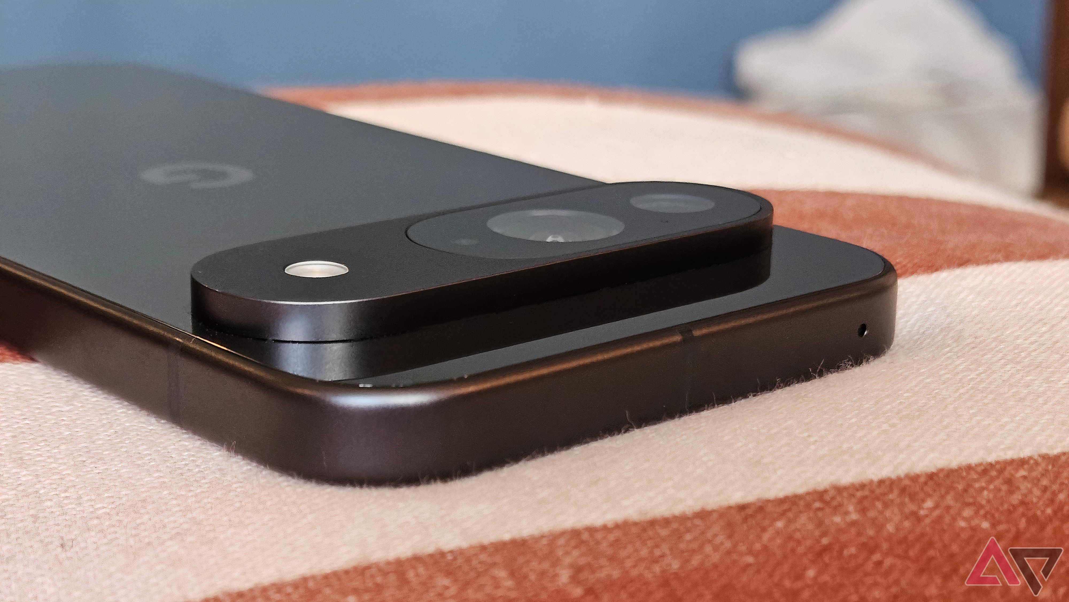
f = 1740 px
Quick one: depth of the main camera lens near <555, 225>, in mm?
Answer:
176
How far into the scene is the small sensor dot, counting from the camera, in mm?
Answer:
159
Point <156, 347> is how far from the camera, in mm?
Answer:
156
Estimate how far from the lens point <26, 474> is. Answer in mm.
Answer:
155
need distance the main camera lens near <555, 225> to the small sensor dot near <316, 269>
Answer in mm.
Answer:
29
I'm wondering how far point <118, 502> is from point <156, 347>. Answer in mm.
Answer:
15
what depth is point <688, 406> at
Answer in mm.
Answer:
160
